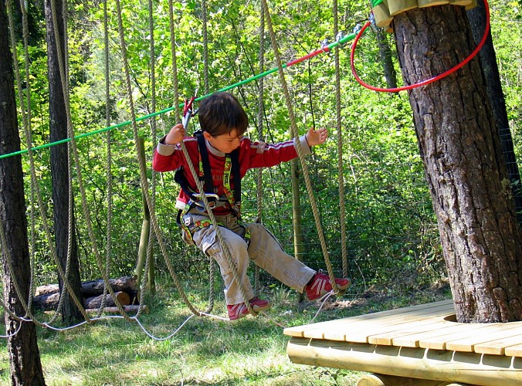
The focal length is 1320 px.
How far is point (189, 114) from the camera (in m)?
5.36
